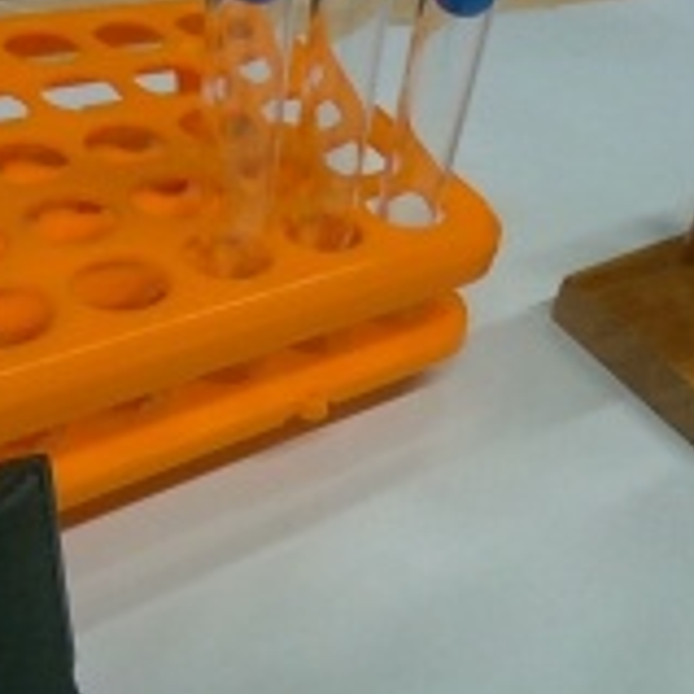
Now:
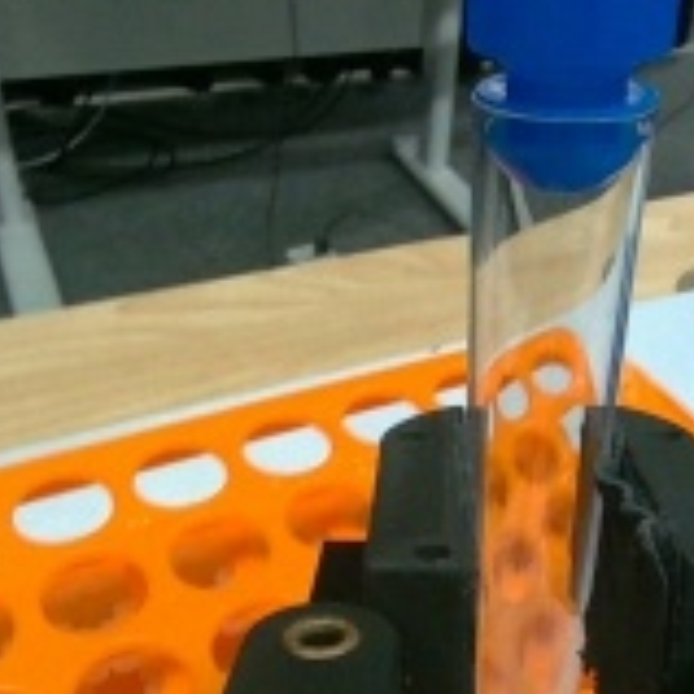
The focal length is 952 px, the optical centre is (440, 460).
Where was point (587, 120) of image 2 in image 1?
moved
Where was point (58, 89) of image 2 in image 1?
out of view
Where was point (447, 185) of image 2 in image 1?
hidden
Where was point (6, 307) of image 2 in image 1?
out of view
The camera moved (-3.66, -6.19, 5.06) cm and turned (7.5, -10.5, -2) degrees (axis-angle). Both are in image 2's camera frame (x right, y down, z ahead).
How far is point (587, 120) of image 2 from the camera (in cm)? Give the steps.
Same point in image 1: it moved, so can't triangulate
Depth ~ 6.2 cm
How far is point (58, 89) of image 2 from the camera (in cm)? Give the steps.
Same point in image 1: out of view, so can't triangulate
Depth ~ 186.6 cm
